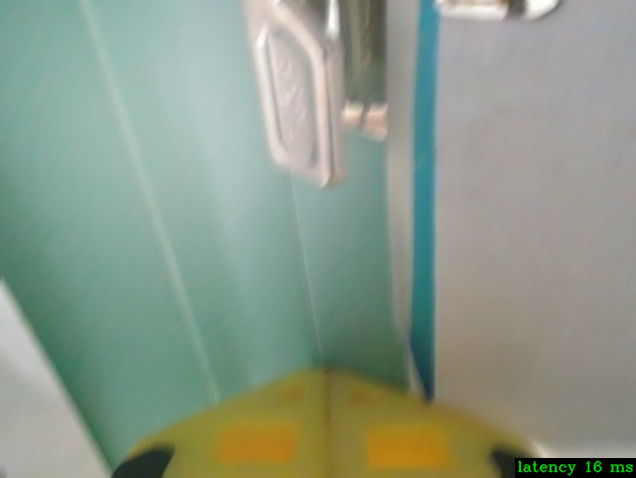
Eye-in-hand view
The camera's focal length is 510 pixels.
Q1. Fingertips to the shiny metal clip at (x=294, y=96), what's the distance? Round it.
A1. 6cm

